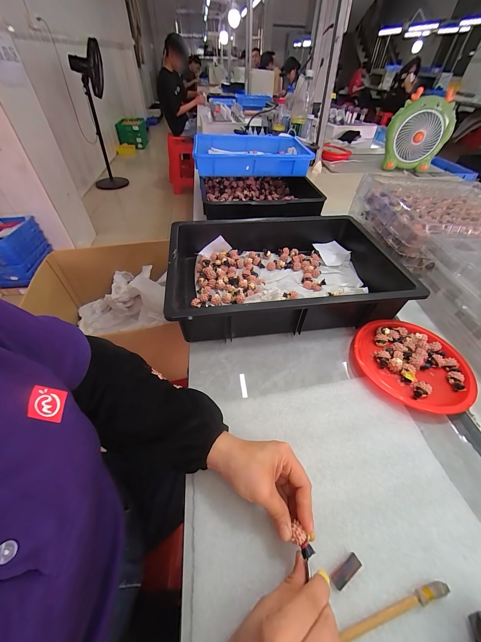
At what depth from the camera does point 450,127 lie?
1.128 metres

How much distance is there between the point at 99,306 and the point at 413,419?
87.7 centimetres

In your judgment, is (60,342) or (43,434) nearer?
(43,434)

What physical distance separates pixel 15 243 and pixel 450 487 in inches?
94.76

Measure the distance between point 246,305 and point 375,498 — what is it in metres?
0.294

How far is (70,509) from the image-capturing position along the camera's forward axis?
20.0cm

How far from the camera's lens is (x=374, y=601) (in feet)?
0.772

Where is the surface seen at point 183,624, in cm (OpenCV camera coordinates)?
(-5.2, 27.9, 22.3)

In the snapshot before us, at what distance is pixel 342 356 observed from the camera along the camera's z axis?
1.437 ft

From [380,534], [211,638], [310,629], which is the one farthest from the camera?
[380,534]

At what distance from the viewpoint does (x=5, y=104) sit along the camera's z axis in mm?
1414

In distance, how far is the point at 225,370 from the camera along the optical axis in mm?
408

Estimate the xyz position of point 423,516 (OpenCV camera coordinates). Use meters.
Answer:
(0.210, 0.225, 0.279)

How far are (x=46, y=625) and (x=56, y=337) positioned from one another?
0.730ft

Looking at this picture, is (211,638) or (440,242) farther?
(440,242)

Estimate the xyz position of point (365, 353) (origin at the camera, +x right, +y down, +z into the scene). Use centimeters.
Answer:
(22.3, 5.7, 43.5)

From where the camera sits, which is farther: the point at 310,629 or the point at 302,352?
the point at 302,352

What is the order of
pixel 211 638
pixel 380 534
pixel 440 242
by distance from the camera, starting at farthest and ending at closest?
pixel 440 242 > pixel 380 534 > pixel 211 638

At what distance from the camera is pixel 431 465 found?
0.316 m

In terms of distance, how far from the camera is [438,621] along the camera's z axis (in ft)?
0.745

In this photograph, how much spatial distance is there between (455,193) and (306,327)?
0.605 m

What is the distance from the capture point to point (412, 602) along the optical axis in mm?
232

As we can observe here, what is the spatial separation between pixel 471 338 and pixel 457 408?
16.2 centimetres
